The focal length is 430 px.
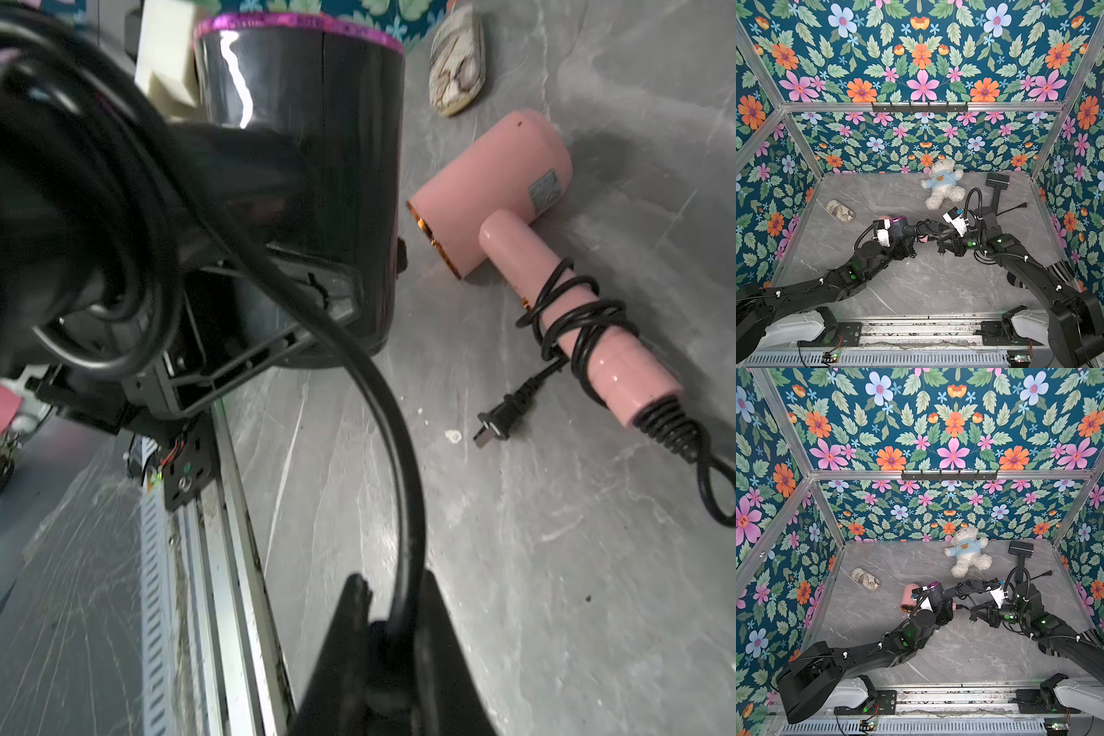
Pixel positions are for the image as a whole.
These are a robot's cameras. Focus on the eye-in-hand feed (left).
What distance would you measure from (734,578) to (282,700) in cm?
28.1

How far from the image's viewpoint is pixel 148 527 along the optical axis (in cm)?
47.0

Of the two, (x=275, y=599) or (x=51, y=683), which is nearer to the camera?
(x=275, y=599)

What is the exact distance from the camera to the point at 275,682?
0.31 meters

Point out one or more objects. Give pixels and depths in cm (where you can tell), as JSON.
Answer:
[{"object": "cord", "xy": [383, 406]}, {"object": "pink hair dryer", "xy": [505, 188], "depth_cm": 30.2}]

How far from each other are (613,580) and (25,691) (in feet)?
1.93

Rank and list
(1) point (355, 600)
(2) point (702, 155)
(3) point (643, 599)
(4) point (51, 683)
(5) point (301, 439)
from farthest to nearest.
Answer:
1. (4) point (51, 683)
2. (5) point (301, 439)
3. (2) point (702, 155)
4. (3) point (643, 599)
5. (1) point (355, 600)

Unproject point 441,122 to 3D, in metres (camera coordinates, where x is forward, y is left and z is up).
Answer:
(0.488, -0.088, 0.269)

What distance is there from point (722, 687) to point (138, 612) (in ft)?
1.48

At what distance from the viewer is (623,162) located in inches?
12.77

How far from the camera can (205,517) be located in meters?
0.43

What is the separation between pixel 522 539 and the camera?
0.26m

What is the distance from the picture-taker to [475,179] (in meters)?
0.31

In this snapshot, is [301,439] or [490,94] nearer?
[301,439]

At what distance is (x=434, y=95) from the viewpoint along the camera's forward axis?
1.528 feet

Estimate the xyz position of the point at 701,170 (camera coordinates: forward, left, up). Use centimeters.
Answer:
(28.5, -23.2, 12.8)

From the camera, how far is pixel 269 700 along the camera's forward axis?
305 mm

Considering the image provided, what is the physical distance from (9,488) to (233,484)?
1.875 feet
